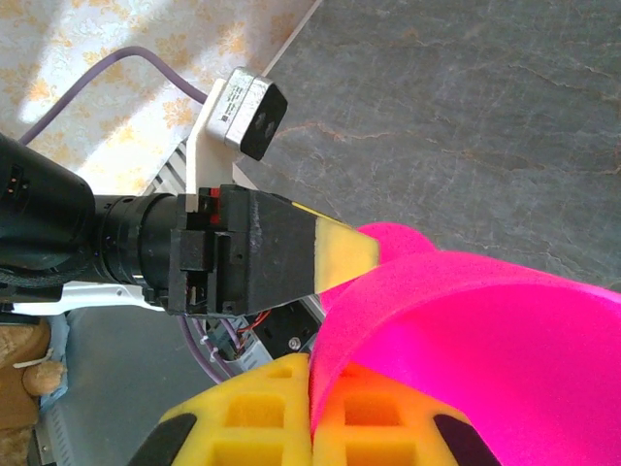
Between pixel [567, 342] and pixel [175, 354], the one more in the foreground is pixel [567, 342].
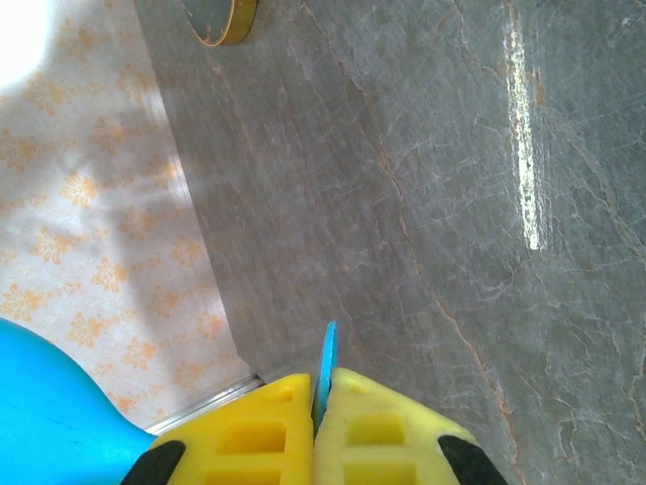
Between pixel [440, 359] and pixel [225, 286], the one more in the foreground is pixel [440, 359].
